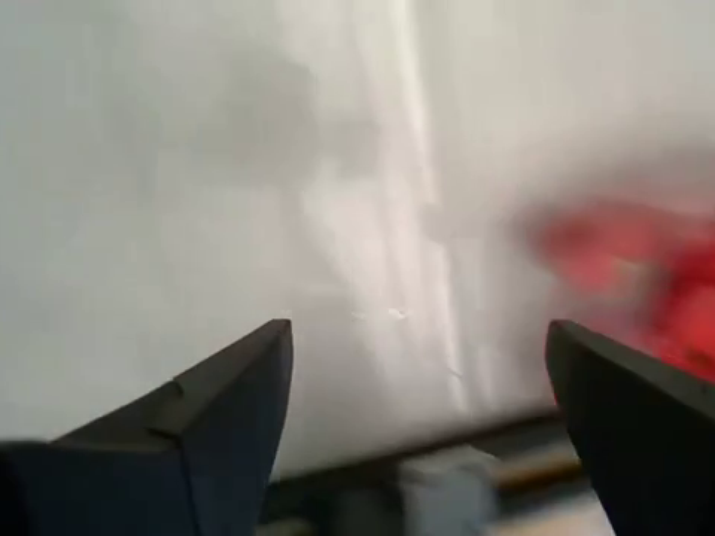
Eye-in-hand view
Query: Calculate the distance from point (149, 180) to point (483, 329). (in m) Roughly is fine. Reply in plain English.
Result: The segment joining point (149, 180) and point (483, 329) has a length of 0.20 m.
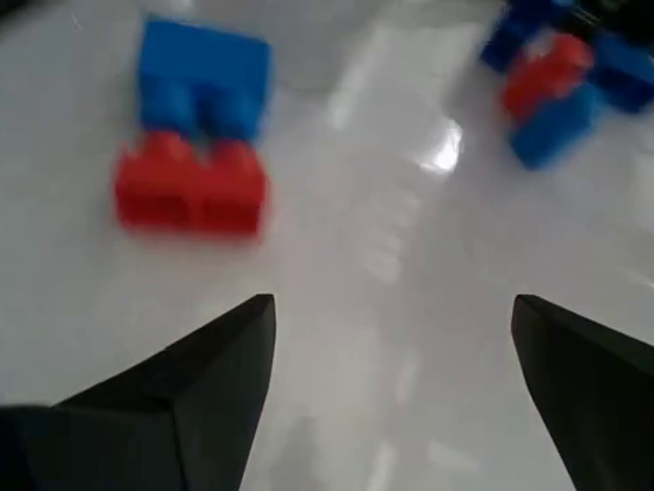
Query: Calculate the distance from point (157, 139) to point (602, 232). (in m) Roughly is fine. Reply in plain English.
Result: The segment joining point (157, 139) and point (602, 232) has a length of 0.28 m.
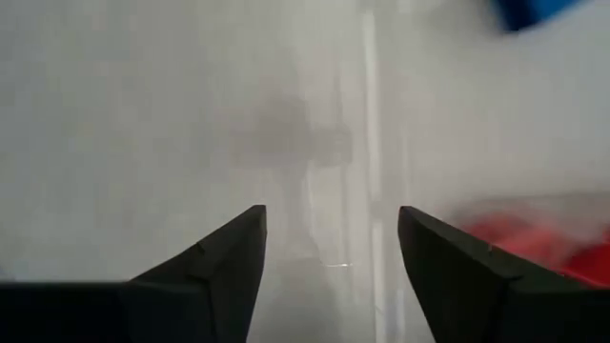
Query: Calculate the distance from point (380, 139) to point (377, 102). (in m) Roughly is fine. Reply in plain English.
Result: The segment joining point (380, 139) and point (377, 102) has a length of 0.03 m.
